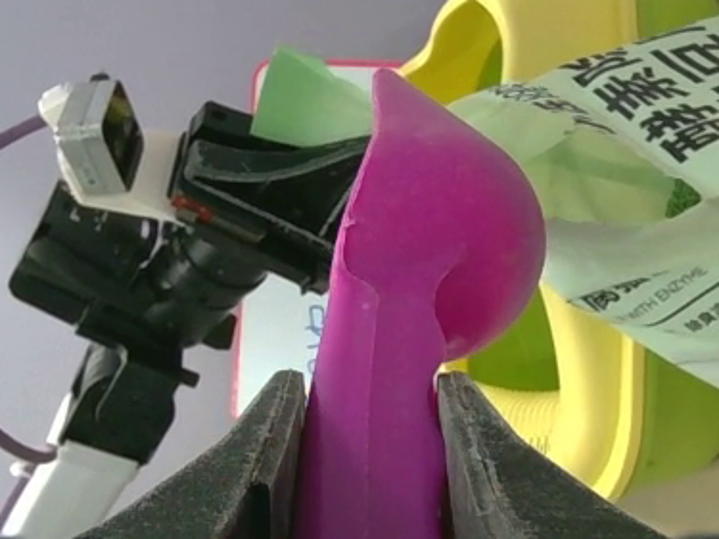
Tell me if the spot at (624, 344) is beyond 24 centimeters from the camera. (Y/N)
Y

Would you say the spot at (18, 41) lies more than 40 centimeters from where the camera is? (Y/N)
Y

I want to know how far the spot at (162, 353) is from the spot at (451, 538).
41.2 centimeters

